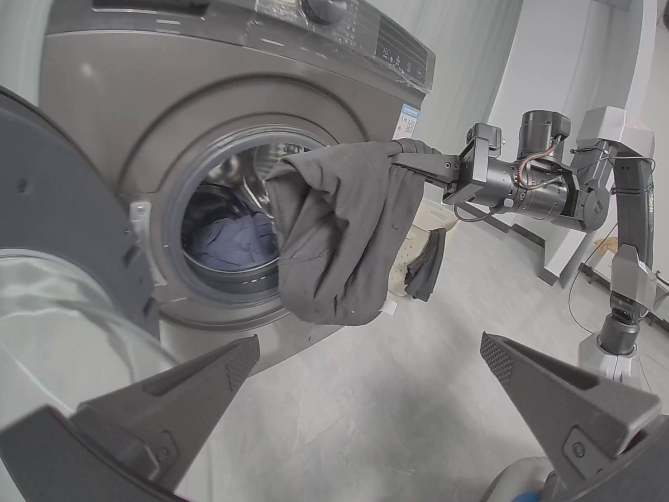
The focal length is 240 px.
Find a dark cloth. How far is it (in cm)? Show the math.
Location: (421, 275)
Edge pixels: (413, 298), (437, 228)
Apparent size = sqrt((437 - 413)^2 + (298 - 228)^2) = 74 px
True size ≈ 28.3 cm
Depth = focal length * true size / apparent size = 240 * 28.3 / 74 = 91.8 cm
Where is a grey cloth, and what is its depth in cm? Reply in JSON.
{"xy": [342, 205], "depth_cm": 22.2}
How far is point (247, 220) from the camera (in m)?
0.592
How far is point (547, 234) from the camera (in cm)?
216.5
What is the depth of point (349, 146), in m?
0.224
